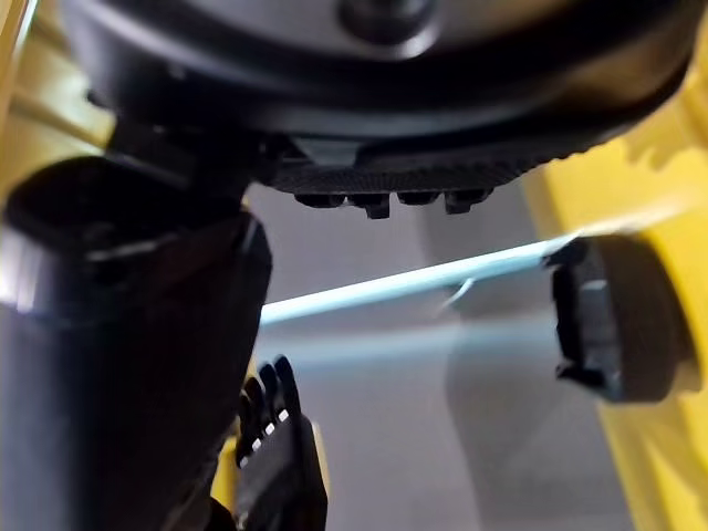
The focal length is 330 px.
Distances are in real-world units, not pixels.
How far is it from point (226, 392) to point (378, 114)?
0.189ft

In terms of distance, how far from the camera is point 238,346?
6.5cm

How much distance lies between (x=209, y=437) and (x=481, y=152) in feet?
0.245

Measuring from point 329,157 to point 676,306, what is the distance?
0.297 metres

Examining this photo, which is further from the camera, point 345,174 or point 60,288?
point 345,174

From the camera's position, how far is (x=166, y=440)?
5.5 cm

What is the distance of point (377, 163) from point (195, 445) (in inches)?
2.51

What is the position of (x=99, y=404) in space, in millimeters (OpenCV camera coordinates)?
(-34, 17, 43)

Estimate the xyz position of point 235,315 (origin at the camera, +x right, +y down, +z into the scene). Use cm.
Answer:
(-2.3, 0.8, 6.2)

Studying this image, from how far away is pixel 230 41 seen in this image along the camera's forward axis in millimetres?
41

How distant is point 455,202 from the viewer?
0.101 meters

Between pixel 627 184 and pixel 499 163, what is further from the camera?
pixel 627 184

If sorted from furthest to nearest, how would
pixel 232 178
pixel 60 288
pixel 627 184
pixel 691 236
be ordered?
pixel 627 184 > pixel 691 236 > pixel 232 178 > pixel 60 288

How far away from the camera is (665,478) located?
0.329 meters

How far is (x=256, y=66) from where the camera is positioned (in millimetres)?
43

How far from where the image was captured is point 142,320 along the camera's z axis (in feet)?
0.146

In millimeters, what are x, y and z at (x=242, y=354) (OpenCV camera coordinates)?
(-24, 17, 68)

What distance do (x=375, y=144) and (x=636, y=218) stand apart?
1.017ft

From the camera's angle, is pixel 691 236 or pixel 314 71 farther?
pixel 691 236

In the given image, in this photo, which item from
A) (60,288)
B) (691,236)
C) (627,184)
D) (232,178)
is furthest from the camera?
(627,184)

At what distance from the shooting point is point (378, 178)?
0.251 ft

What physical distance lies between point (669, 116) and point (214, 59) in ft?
0.902

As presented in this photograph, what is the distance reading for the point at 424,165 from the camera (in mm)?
69
